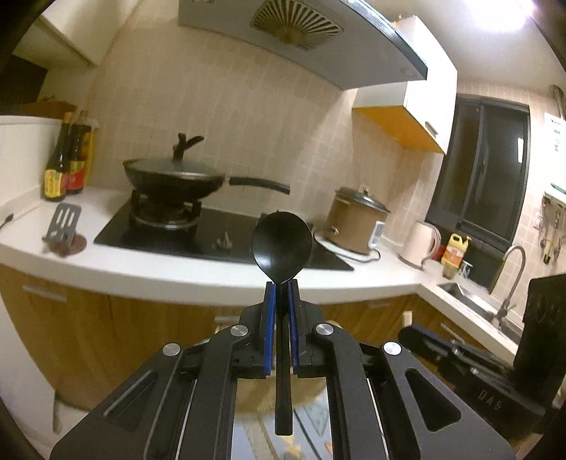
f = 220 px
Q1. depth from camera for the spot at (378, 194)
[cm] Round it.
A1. 130 cm

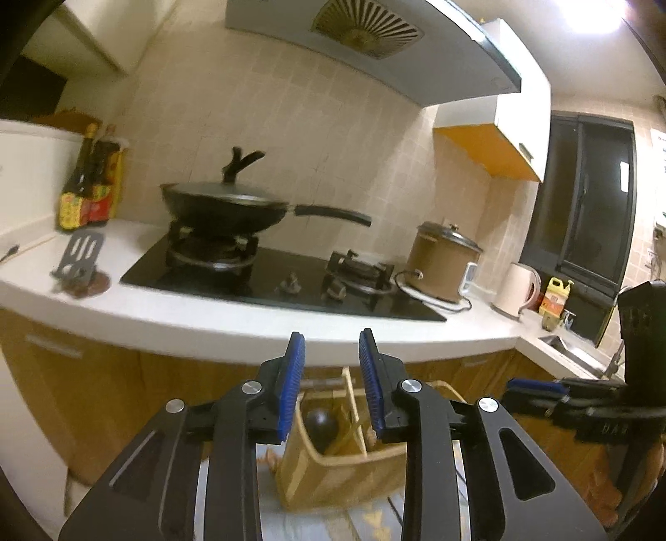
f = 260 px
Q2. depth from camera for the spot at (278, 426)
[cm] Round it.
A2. 7 cm

